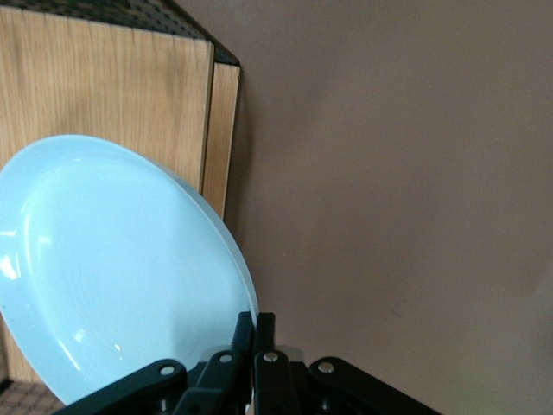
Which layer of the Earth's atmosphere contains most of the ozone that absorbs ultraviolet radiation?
The stratosphere contains most of the ozone that absorbs ultraviolet radiation.
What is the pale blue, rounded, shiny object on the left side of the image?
It appears to be a plate or a shallow dish.
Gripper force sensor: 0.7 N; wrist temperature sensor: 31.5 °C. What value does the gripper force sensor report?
The gripper force sensor reports 0.7 N.
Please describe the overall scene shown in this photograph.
The view shows a smooth, glossy item held at the black gripper's jaws, near a wooden surface with visible grain. A plain brownish-grey surface fills the right side of the view. Dark, patterned material is visible along the top left, beyond the wood.
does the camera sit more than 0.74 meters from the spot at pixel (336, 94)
No
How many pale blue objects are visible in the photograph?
There is one pale blue object visible.
